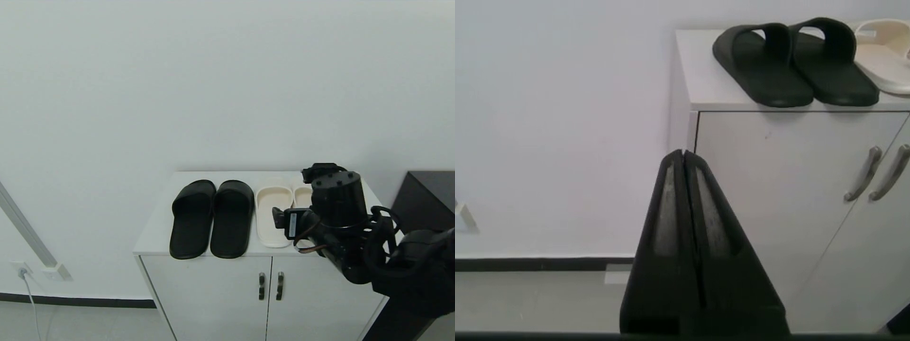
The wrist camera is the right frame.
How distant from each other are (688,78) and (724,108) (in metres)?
0.07

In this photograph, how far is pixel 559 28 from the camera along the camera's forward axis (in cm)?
49.4

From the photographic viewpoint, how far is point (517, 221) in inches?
30.26

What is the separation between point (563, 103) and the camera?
576 millimetres

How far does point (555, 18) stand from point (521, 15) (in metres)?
0.06

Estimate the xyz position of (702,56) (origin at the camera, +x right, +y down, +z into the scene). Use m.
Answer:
(0.025, -0.151, 0.413)

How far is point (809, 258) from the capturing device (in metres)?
0.53

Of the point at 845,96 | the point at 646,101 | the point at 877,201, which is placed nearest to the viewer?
the point at 845,96

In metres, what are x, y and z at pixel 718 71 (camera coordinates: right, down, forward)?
(0.042, -0.117, 0.372)

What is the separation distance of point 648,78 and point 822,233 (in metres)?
0.39

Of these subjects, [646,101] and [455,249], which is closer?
[646,101]

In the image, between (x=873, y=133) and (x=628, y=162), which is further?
(x=628, y=162)

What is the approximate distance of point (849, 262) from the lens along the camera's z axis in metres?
0.55

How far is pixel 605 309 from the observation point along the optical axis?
852 mm

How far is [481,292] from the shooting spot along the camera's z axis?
0.84 metres

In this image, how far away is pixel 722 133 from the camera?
0.33 m

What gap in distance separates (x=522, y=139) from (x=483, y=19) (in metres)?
0.23

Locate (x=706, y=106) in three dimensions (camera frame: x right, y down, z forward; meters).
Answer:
(0.023, -0.063, 0.309)

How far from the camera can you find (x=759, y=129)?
1.102 ft

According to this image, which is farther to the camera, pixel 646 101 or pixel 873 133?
pixel 646 101

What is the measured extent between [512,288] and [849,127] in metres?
0.93

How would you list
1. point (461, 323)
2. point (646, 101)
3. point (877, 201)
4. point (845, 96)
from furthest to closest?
point (461, 323) > point (646, 101) > point (877, 201) > point (845, 96)

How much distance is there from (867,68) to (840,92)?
100 mm
